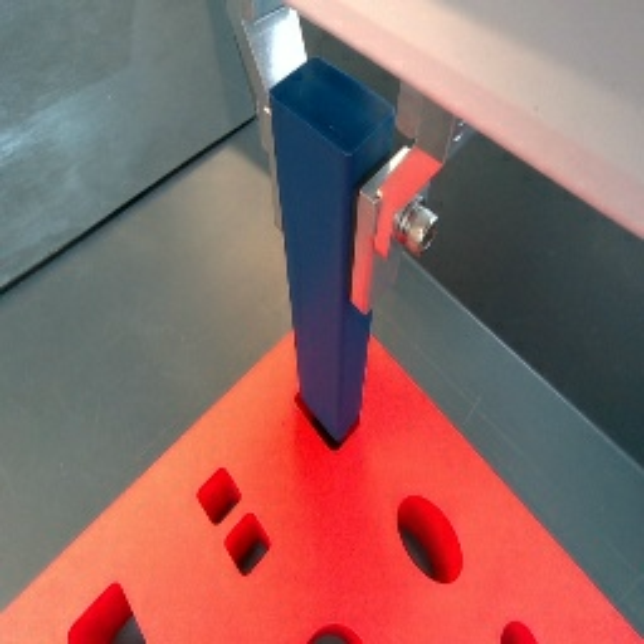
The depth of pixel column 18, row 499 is 0.253 meters.
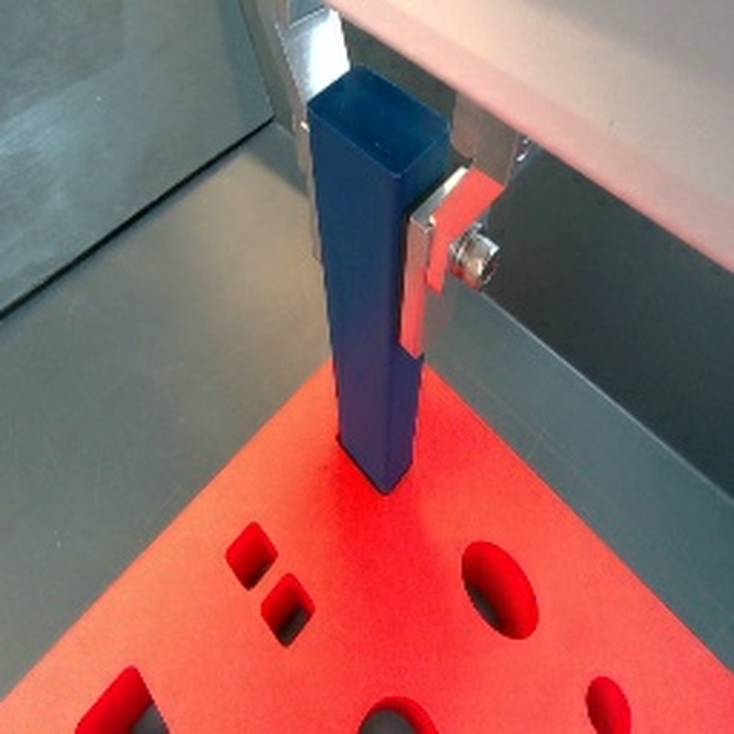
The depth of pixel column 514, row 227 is 0.309 meters.
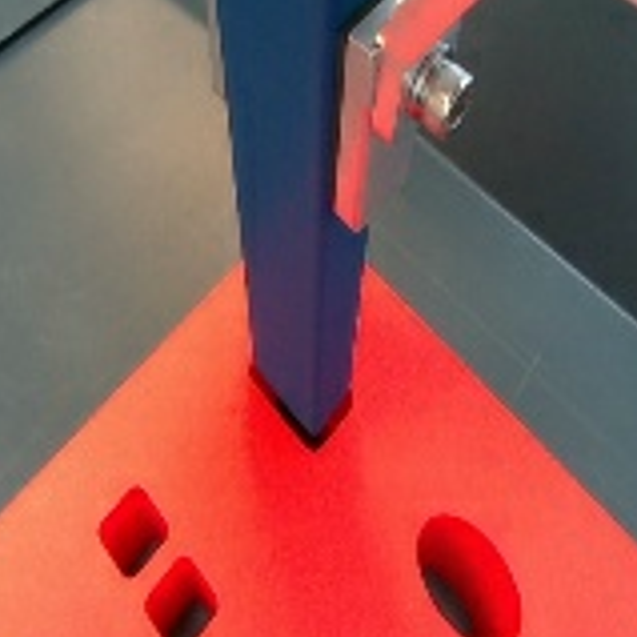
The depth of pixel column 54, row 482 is 0.214 meters.
